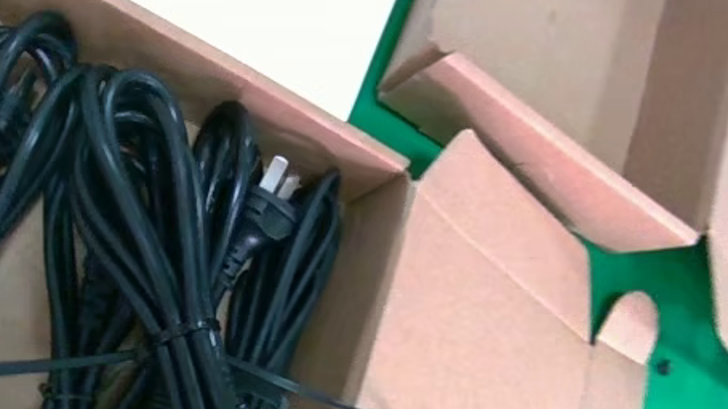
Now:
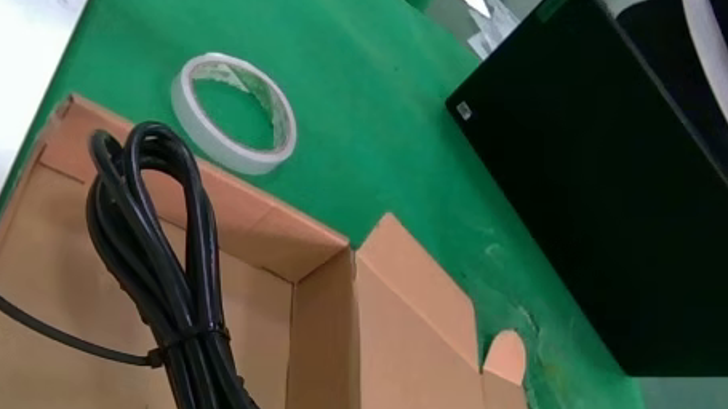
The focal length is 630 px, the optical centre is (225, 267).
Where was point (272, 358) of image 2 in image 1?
[649, 9]
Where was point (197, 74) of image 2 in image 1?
out of view
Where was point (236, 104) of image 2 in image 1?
out of view
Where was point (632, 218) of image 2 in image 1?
out of view
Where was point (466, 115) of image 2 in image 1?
out of view
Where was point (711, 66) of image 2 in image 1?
out of view
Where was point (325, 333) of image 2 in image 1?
out of view
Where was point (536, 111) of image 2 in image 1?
out of view
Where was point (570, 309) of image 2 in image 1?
out of view
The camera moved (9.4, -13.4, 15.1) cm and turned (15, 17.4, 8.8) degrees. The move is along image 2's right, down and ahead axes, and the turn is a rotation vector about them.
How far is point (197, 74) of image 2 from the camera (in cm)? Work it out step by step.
In image 1: out of view, so can't triangulate
Depth ≈ 42.3 cm
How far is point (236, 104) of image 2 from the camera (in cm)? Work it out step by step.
In image 1: out of view, so can't triangulate
Depth ≈ 44.1 cm
